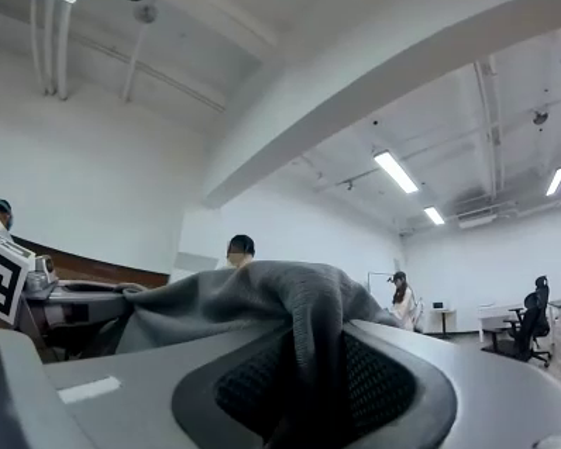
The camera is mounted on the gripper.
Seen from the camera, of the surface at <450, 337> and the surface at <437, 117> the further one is the surface at <450, 337>.
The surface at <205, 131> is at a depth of 2.66 m.
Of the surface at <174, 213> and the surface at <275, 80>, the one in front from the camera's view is the surface at <275, 80>.
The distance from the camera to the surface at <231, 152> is 1.84 m.
